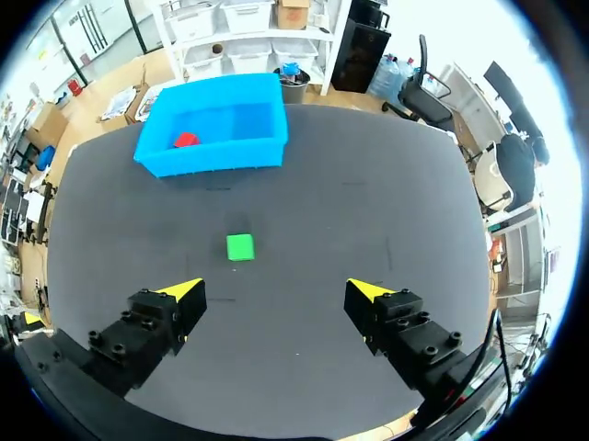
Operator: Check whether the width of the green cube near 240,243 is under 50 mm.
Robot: Yep.
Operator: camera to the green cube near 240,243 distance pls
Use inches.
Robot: Its depth is about 9.0 in.
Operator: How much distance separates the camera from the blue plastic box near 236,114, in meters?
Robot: Looks like 0.324 m.
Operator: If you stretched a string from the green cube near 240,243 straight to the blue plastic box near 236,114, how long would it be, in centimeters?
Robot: That's roughly 24.6 cm.
